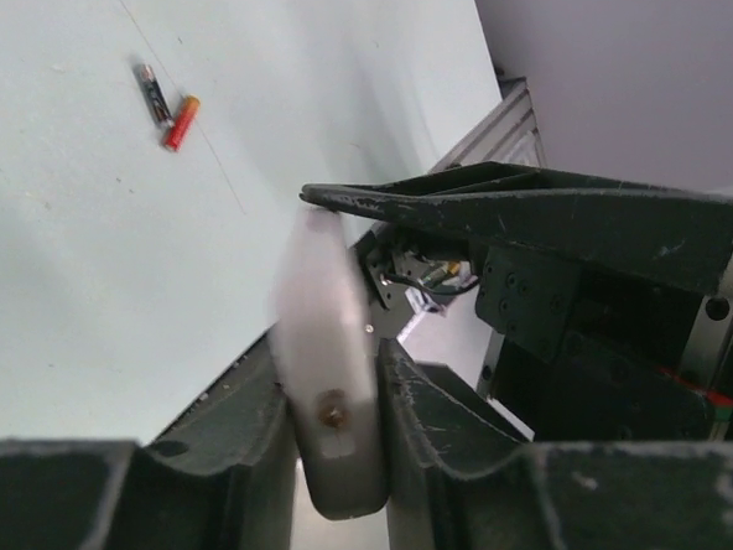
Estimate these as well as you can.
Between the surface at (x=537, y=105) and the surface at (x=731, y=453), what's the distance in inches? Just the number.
31.4
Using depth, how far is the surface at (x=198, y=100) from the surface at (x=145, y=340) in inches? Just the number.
7.2
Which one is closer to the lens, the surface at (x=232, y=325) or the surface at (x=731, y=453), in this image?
surface at (x=731, y=453)
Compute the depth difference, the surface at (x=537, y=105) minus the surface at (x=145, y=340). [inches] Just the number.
14.9
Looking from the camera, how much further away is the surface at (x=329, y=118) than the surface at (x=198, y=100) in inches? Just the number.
3.9
